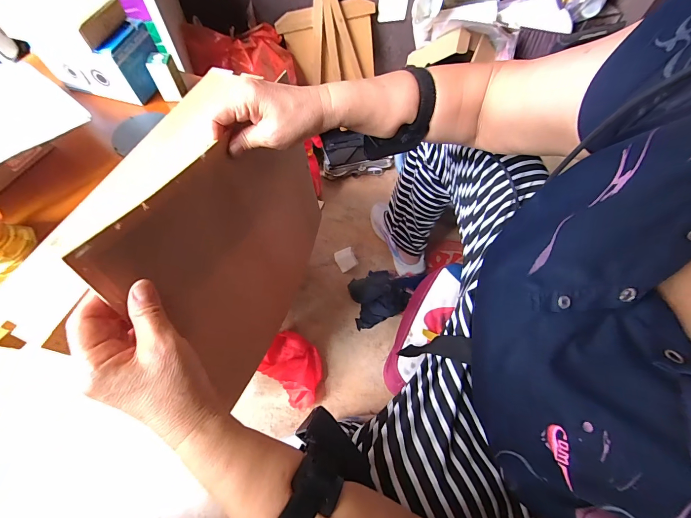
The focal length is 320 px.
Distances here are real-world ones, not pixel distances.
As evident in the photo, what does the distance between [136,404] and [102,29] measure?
1.517ft

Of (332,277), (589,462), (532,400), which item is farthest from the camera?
(332,277)

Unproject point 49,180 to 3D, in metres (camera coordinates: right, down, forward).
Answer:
(-0.392, -0.104, 0.425)

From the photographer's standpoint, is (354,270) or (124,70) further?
(354,270)

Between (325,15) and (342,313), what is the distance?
81.8cm

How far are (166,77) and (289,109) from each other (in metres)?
0.270

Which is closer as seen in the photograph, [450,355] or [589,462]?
[589,462]

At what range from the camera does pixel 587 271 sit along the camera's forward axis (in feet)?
0.712

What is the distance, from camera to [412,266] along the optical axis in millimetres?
868

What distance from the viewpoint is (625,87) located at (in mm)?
228

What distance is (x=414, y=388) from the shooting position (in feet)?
1.239

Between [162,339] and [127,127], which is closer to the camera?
[162,339]

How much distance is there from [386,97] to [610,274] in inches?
9.90

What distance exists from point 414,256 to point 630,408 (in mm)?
687

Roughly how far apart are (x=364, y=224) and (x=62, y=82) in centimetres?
71.5

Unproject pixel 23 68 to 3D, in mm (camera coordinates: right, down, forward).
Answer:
(-445, -263, 444)

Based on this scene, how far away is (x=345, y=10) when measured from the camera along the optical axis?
2.969 ft

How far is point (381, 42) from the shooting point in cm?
100.7

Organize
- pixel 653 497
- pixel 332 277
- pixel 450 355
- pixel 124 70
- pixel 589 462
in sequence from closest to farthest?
1. pixel 653 497
2. pixel 589 462
3. pixel 450 355
4. pixel 124 70
5. pixel 332 277

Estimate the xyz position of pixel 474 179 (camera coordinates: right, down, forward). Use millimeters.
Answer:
(204, -126, 509)

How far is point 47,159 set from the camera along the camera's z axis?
0.423 m

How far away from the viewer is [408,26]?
987 millimetres

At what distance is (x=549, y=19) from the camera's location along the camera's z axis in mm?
921
